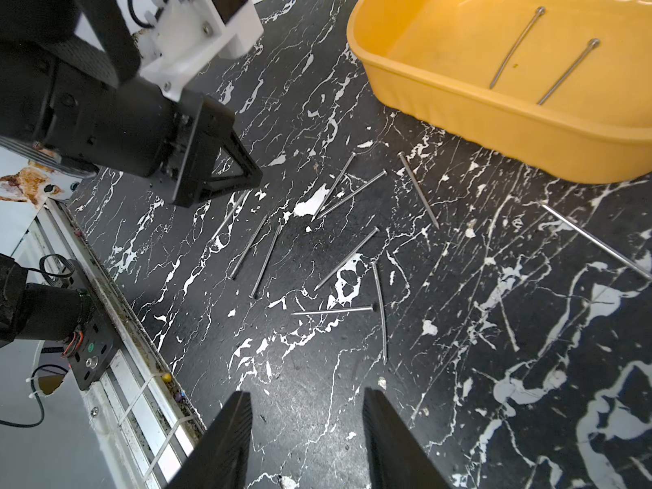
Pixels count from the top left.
### At what distance from the camera does the point at <104, 156> appear?
(a) 16.3 cm
(b) 8.5 cm
(c) 31.4 cm
(a) 16.3 cm

### At what distance from the camera does the point at <46, 185> appear?
(a) 11.2 cm
(b) 24.3 cm
(c) 52.6 cm
(d) 5.2 cm
(c) 52.6 cm

### At what distance from the camera does the point at <327, 176> appear?
(a) 28.2 cm
(b) 46.1 cm
(a) 28.2 cm

### At what distance from the camera does the point at <34, 314> appear?
(a) 76.9 cm
(b) 48.3 cm
(c) 30.4 cm
(c) 30.4 cm

